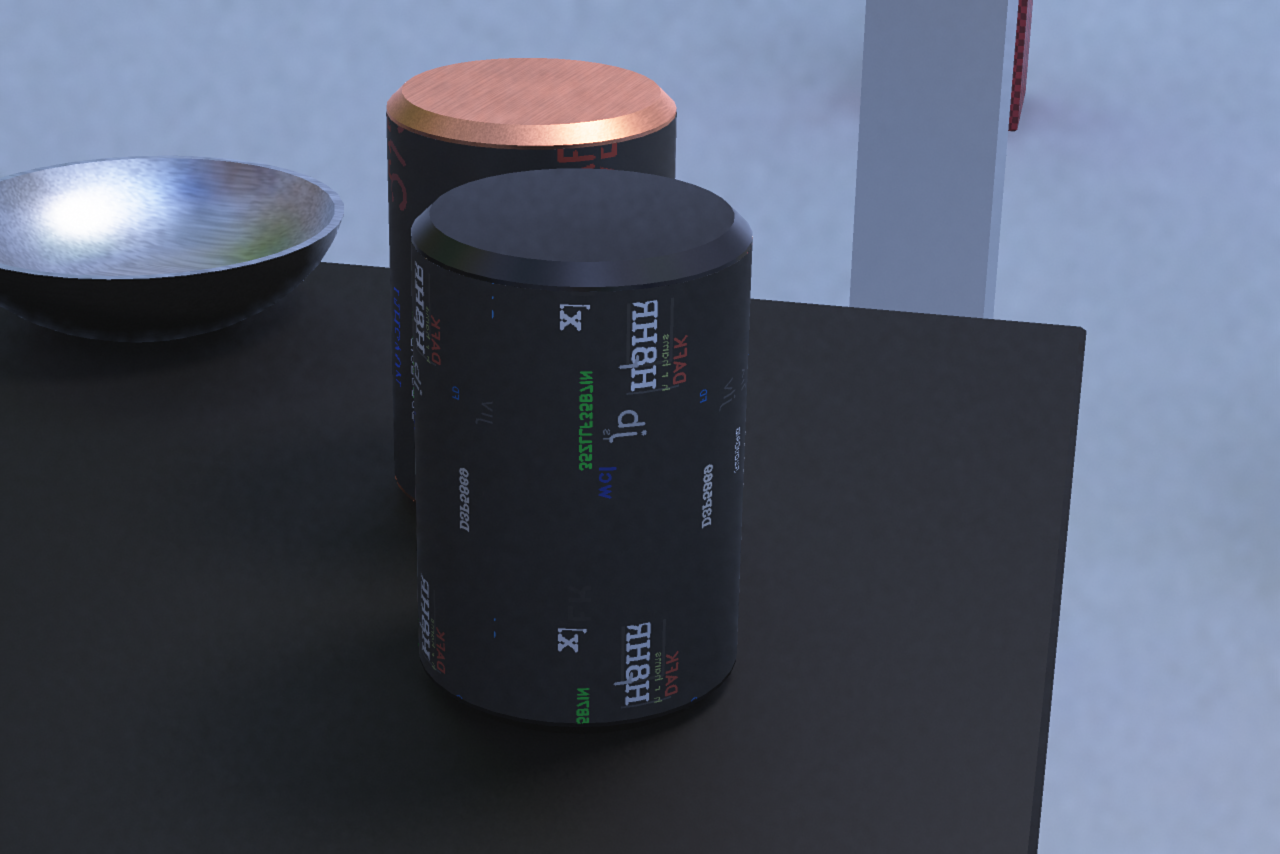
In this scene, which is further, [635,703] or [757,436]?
[757,436]

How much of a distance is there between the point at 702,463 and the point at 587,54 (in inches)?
140.07

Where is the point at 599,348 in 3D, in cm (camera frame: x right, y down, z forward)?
(-0.8, -1.6, 49.4)

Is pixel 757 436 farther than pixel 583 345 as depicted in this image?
Yes

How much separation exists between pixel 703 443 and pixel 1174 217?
2840mm

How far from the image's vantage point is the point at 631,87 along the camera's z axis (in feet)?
2.03

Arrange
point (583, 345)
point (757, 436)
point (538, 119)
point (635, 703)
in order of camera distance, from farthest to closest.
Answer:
point (757, 436), point (538, 119), point (635, 703), point (583, 345)

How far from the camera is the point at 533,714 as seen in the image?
20.79 inches

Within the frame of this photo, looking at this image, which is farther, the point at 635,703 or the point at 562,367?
the point at 635,703

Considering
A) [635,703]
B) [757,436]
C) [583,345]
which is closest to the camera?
[583,345]

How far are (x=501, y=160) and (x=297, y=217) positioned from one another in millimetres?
229

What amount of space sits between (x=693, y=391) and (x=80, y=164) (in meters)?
0.37

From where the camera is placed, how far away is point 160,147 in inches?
136.56

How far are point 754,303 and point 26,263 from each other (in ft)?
0.78

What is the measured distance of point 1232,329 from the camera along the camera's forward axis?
2852 mm

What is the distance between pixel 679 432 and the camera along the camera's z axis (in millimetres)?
508

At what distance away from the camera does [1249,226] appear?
321.9 centimetres

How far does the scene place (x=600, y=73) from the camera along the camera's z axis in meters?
0.63

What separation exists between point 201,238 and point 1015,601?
0.34 metres

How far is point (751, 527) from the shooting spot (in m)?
0.63

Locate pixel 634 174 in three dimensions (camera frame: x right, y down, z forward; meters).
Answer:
(-0.001, -0.057, 0.548)

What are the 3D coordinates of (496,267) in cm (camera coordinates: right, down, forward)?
(-2.9, -3.3, 49.3)

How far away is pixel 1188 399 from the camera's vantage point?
264.4 cm
